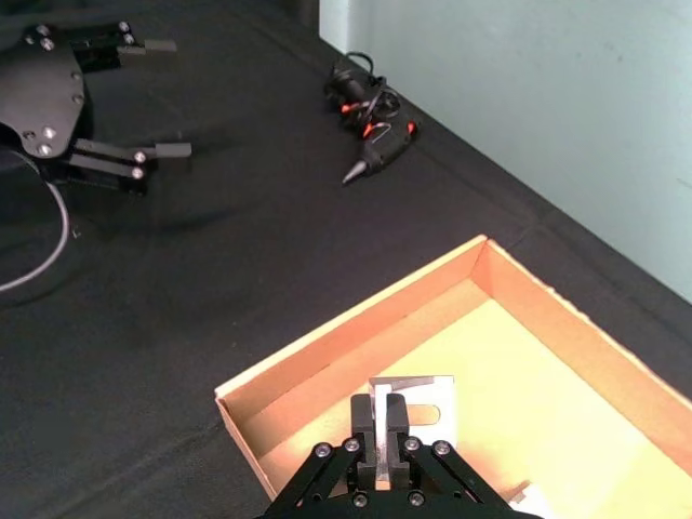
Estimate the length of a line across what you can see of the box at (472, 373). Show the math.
Actual size: about 22.1 cm
Edges: (267, 358), (671, 388)
Size in pixels = sqrt((671 - 267)^2 + (388 - 358)^2) = 405 px
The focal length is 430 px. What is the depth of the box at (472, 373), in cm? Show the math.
Distance = focal length * actual size / size in pixels = 430 * 22.1 / 405 = 23.5 cm
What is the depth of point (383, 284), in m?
0.309
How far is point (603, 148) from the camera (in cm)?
59.8
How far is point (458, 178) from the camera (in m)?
0.401
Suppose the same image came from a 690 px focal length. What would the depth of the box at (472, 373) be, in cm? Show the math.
Distance = focal length * actual size / size in pixels = 690 * 22.1 / 405 = 37.7 cm
